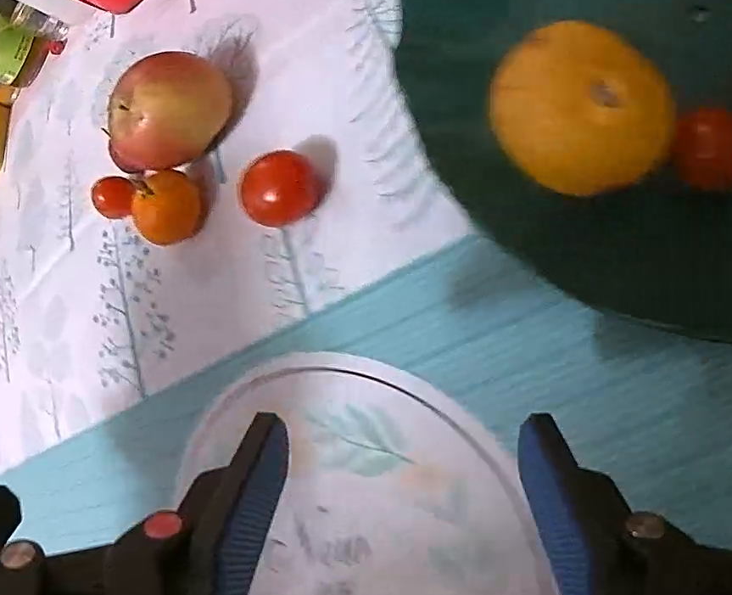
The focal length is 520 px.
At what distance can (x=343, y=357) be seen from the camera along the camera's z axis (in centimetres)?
21.0

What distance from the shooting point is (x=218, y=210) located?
0.26m

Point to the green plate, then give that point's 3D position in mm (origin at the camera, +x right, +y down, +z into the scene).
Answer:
(696, 249), at (101, -15, 135)

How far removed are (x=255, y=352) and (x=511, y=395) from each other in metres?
0.12

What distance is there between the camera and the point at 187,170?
11.03 inches

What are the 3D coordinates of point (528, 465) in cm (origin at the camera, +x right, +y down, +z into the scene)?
(3.6, 3.8, 10.9)

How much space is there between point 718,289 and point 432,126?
0.11m

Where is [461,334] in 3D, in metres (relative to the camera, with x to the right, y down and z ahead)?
(0.035, 0.014, 0.186)

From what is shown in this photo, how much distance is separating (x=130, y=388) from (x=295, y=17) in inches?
9.20

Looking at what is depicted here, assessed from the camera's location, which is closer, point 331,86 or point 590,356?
point 590,356

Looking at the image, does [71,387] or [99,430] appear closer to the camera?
[99,430]

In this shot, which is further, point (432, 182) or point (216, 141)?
point (216, 141)

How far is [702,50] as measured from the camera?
14.1 cm

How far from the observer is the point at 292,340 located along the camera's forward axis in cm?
22.5

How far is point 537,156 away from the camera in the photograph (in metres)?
0.14

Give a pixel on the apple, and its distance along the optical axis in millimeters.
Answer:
(170, 110), 227 millimeters

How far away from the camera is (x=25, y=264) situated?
40.1cm

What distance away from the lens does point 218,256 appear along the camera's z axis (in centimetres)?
25.7

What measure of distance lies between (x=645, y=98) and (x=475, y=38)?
8.7 cm
